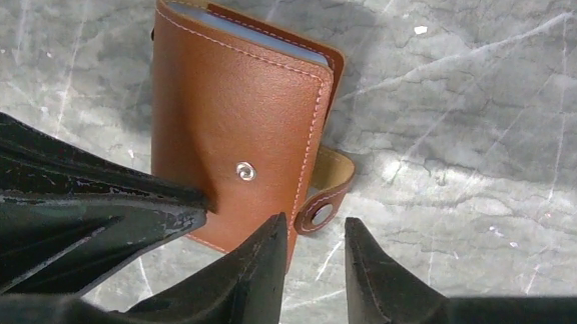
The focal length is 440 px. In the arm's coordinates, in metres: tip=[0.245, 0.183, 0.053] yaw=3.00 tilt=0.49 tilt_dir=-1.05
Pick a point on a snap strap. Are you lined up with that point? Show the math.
Snap strap: at (323, 207)
Spot straight below the gripper: (344, 177)
Gap right in the picture ≈ -0.006 m
Gap up in the picture ≈ -0.010 m
Picture right, in the arm's axes = (cos(yaw), sin(yaw)) = (cos(3.00), sin(3.00)) = (-0.990, 0.141)
Picture up, in the arm's axes = (-sin(yaw), cos(yaw)) = (-0.141, -0.990)
Move = gap right × picture right + gap up × picture up = -0.006 × (-0.990, 0.141) + (-0.010) × (-0.141, -0.990) = (0.007, 0.009) m
Goal = tip + move = (0.245, 0.183) + (0.007, 0.009) = (0.252, 0.192) m
Distance to move = √(0.007² + 0.009²) = 0.011 m
Lined up (within 0.02 m)? 0.011 < 0.02, so yes
